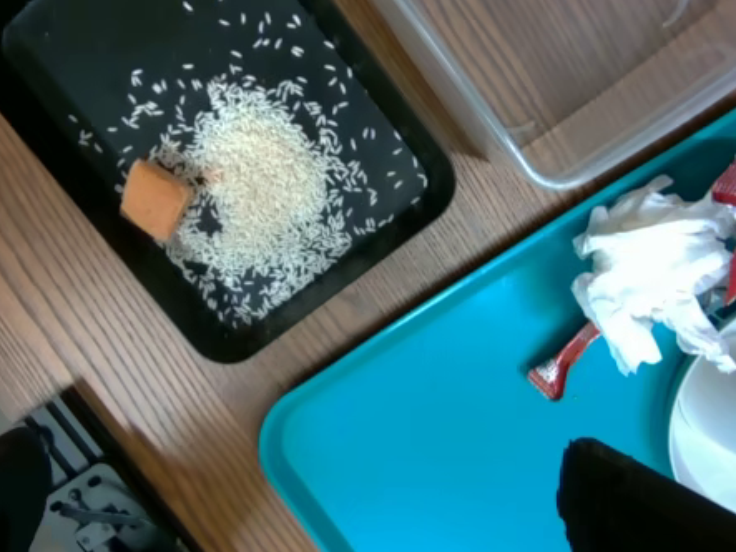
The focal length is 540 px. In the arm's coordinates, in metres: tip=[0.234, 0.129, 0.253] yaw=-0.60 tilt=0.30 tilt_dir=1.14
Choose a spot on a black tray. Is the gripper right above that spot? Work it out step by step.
Black tray: pixel (47, 77)
Going straight down, the gripper lands at: (324, 255)
Error right in the picture: about -0.178 m
Error up in the picture: about 0.111 m
Picture right, in the arm's axes = (cos(yaw), sin(yaw)) = (cos(-0.60), sin(-0.60)) = (0.825, -0.565)
Picture up, in the arm's axes = (-sin(yaw), cos(yaw)) = (0.565, 0.825)
Move = error right * picture right + error up * picture up = -0.178 * (0.825, -0.565) + 0.111 * (0.565, 0.825) = (-0.084, 0.192) m
Goal = tip + move = (0.234, 0.129) + (-0.084, 0.192) = (0.150, 0.321) m
Length of the move = sqrt((-0.084)^2 + 0.192^2) = 0.210 m
Lined up (within 0.02 m)? 0.210 >= 0.02, so no
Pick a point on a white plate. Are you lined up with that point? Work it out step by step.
White plate: pixel (715, 473)
Going straight down, the gripper lands at: (324, 255)
Error right in the picture: about 0.260 m
Error up in the picture: about -0.137 m
Picture right, in the arm's axes = (cos(yaw), sin(yaw)) = (cos(-0.60), sin(-0.60)) = (0.825, -0.565)
Picture up, in the arm's axes = (-sin(yaw), cos(yaw)) = (0.565, 0.825)
Move = error right * picture right + error up * picture up = 0.260 * (0.825, -0.565) + (-0.137) * (0.565, 0.825) = (0.137, -0.260) m
Goal = tip + move = (0.234, 0.129) + (0.137, -0.260) = (0.371, -0.131) m
Length of the move = sqrt(0.137^2 + (-0.260)^2) = 0.294 m
Lined up (within 0.02 m)? 0.294 >= 0.02, so no
